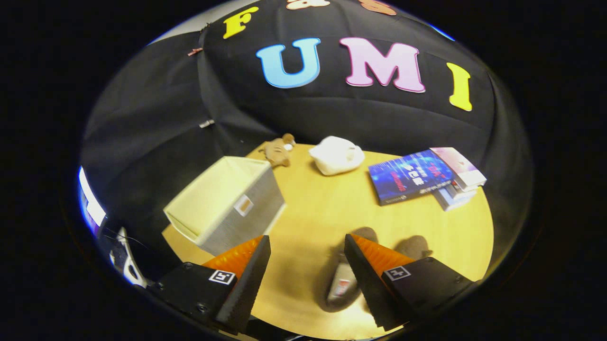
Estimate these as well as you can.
Find the distance between the plush toy at 279,150 and the camera.
Answer: That's 65.5 cm.
Taking point 195,201 as the closer one, how much farther is point 380,175?
Answer: Around 10.3 cm, I think.
What's the 3D distance the white bag at 337,155 to the desk at 322,208?
Answer: Close to 20.0 cm.
The white bag at 337,155 or point 335,132, which one's closer?
Answer: The white bag at 337,155, I think.
From where this photo was taken, how far away is the desk at 322,208?
Answer: Approximately 44.5 cm.
Report the depth value at point 341,106.
Answer: 63.6 cm from the camera.
